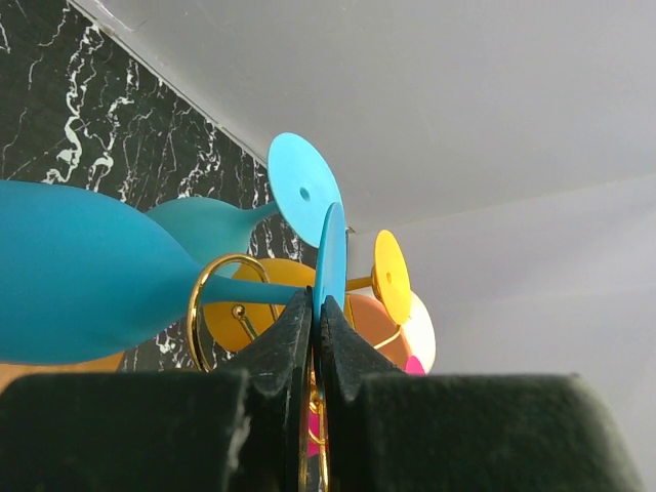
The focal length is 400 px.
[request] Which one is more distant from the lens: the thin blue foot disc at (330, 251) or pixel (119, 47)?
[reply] Pixel (119, 47) is further away.
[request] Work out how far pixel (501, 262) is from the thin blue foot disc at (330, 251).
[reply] My estimate is 85.5 cm.
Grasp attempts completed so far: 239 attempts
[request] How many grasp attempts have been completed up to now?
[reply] So far, 239 attempts have been completed.
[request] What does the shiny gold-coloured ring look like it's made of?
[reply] Gold-toned metal
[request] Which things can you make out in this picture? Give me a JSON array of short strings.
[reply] ["blue goblet-like pieces", "yellow goblet-like piece", "gold metal rack", "black gripper fingers", "dark veined marble-like surface", "plain pale wall"]
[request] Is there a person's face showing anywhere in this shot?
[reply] No, there is no face in view.
